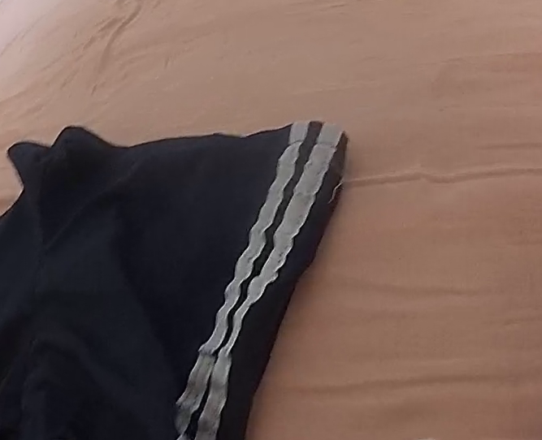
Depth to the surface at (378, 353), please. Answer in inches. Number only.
7.0

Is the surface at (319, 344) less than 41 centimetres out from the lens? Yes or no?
yes

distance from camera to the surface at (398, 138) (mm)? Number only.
244

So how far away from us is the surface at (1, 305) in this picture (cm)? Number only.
27.4

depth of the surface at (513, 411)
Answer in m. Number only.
0.146

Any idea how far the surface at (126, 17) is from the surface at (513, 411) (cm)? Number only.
53.5

